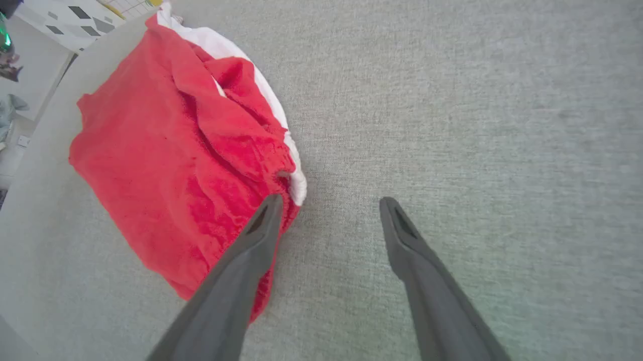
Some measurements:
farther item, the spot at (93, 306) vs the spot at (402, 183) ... The spot at (93, 306)
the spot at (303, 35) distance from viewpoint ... 18.0 cm
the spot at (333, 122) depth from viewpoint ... 14.5 cm
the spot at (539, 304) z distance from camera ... 8.9 cm
